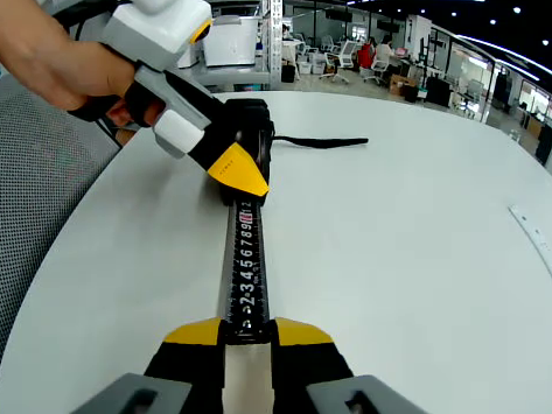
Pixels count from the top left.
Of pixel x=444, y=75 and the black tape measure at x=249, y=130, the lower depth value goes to the black tape measure at x=249, y=130.
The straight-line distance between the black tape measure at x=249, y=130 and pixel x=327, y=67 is 4.58 m.
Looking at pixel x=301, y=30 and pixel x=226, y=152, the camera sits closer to pixel x=226, y=152.
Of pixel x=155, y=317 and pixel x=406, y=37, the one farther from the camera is pixel x=406, y=37.
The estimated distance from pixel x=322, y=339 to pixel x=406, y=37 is 6.44 m.
